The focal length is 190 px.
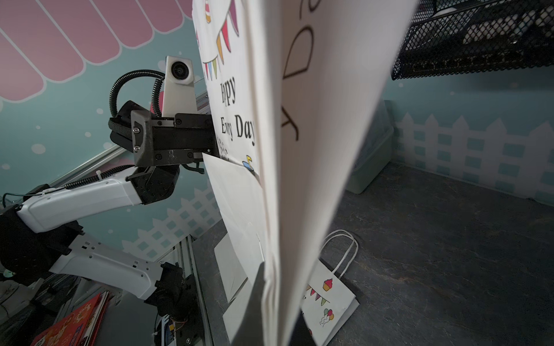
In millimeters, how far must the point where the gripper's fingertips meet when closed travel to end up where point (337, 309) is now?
389

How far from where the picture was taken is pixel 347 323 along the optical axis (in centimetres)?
38.5

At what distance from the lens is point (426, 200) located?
1.655 feet

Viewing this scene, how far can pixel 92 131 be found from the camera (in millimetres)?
595

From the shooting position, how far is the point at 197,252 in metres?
0.723

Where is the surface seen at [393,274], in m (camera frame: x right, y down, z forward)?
(0.257, 0.213, 0.414)

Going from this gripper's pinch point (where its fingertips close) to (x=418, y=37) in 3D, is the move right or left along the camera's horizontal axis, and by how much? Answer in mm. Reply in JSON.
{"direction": "right", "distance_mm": 233}

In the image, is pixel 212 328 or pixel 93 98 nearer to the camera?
pixel 212 328

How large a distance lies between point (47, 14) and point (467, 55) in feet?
2.974

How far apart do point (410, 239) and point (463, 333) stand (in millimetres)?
167

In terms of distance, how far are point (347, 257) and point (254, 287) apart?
0.477 m

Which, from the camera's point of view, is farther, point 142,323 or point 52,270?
point 142,323

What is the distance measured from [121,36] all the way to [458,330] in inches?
39.53

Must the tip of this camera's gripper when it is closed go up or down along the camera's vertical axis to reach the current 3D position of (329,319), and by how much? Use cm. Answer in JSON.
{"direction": "down", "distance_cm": 23.2}

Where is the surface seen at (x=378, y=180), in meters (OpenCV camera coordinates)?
(0.337, 0.037, 0.619)

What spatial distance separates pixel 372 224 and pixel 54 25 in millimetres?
973

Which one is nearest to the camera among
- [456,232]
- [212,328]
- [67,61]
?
[456,232]

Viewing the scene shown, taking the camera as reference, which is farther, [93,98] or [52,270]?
[93,98]

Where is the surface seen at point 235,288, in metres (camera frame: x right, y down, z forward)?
(-0.105, 0.312, 0.534)

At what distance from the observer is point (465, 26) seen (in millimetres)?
273

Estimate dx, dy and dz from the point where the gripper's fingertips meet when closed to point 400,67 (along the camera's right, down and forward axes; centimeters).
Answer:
(22.4, -21.4, 24.4)

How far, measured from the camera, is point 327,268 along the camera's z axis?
0.478m

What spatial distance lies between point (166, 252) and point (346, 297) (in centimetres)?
72.0

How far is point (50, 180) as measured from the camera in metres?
0.578

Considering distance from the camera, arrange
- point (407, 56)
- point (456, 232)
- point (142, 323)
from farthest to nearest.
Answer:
point (142, 323), point (456, 232), point (407, 56)

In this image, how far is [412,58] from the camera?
316 millimetres

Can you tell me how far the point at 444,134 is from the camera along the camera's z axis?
50.6cm
